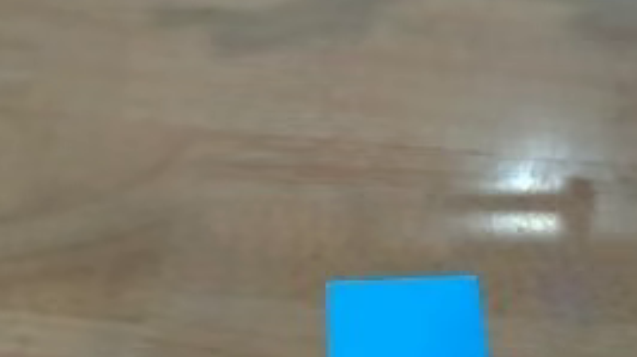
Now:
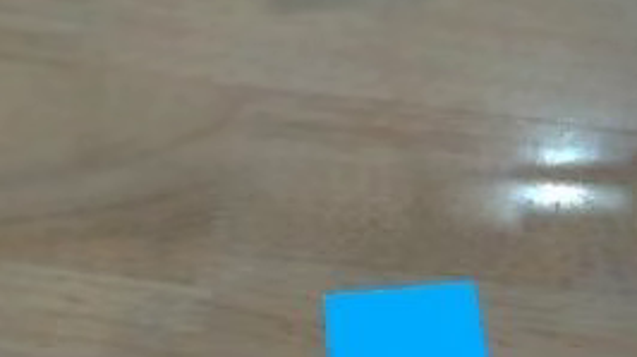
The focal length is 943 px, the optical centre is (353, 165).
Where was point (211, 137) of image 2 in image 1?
[158, 179]
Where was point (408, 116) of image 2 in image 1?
[347, 152]
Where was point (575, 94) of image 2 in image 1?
[508, 126]
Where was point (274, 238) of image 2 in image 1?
[219, 275]
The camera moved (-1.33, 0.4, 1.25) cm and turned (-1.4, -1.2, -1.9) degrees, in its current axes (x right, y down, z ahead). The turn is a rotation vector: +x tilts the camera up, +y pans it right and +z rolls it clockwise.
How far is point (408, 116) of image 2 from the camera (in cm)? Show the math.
In image 1: (347, 152)
Lens distortion: small
Without the rotation = (347, 152) rotated by (1.4, 1.2, 1.9) degrees = (368, 129)
Disparity in x = 368 - 408 = -40 px
Pixels from centre = 368 - 353 = 15 px
Depth = (focal length · move right - pixels from centre · move ahead) / disparity = (943 · (-1.33) - 15 · 1.25) / (-40) = (-1254.19 - 18.75) / (-40) = -1272.94 / (-40) = 31.8 cm
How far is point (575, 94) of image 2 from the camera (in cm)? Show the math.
In image 1: (508, 126)
Lens distortion: small
Without the rotation = (508, 126) rotated by (1.4, 1.2, 1.9) degrees = (530, 108)
Disparity in x = 530 - 575 = -45 px
Pixels from centre = 530 - 353 = 177 px
Depth = (focal length · move right - pixels from centre · move ahead) / disparity = (943 · (-1.33) - 177 · 1.25) / (-45) = (-1254.19 - 221.25) / (-45) = -1475.44 / (-45) = 32.8 cm
